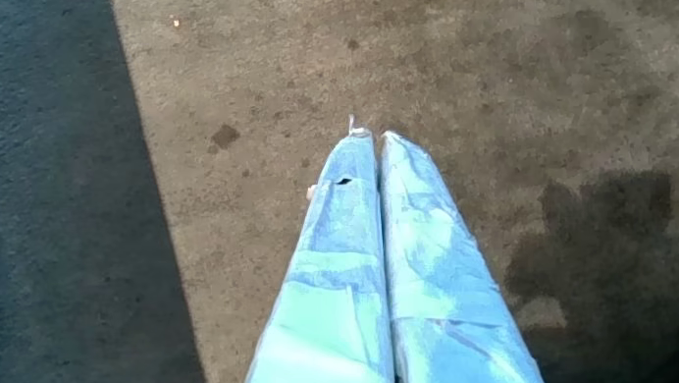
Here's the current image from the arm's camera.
> what depth is the spot at pixel (93, 335) at
Round it.
It's about 58 cm away.
> From the camera's point of view, is the spot at pixel (658, 284) more than 30 cm away? Reply YES or NO.
YES
> I need to know: is the spot at pixel (425, 49) over 40 cm from the camera? Reply YES or NO.
YES
> Quick one: depth of the spot at pixel (252, 266)? Round it.
57 cm or so.
> Determine whether the spot at pixel (6, 47) is located at a distance greater than 40 cm from the camera. Reply YES or NO.
YES
> Please determine how far apart the spot at pixel (658, 284) and the spot at pixel (93, 335) are. Round it.
approx 51 cm
> Estimate, in the real 3D scene, the distance from the spot at pixel (6, 47) to the spot at pixel (252, 266). Round it.
The distance is about 30 cm.
